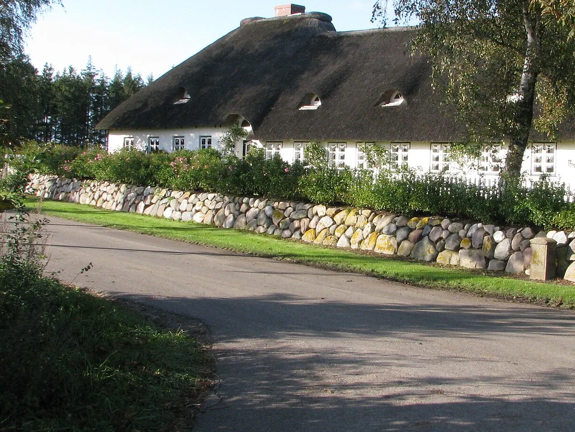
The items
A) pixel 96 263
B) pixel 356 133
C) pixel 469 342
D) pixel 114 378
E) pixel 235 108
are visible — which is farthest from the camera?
pixel 235 108

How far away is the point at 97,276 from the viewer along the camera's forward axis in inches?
513

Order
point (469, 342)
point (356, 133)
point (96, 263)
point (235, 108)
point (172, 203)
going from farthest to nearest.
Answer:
point (235, 108) > point (356, 133) > point (172, 203) > point (96, 263) > point (469, 342)

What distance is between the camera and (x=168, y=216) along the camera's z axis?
2518 cm

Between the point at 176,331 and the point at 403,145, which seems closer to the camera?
the point at 176,331

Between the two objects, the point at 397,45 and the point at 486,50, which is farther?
the point at 397,45

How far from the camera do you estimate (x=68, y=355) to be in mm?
6198

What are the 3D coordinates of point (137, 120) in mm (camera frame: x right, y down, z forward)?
(-7861, -5050, 40443)

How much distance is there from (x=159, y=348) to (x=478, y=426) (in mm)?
3547

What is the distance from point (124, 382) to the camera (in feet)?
21.5

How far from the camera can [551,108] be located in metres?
17.4

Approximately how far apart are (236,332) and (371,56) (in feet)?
85.3

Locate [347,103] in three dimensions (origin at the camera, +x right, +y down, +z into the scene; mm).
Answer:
(2532, -4756, 31624)

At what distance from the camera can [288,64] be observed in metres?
36.8

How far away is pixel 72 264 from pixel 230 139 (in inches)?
672

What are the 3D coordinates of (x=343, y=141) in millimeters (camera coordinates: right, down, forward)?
(2337, -3076, 30918)

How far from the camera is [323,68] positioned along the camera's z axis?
3491 cm

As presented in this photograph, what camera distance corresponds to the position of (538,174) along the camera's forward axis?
24.9m

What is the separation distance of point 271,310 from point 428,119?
61.8ft

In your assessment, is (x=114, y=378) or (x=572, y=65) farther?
(x=572, y=65)

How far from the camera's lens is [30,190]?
10.3 m

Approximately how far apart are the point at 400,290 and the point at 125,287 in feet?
15.0

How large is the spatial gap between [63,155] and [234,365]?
88.7 ft
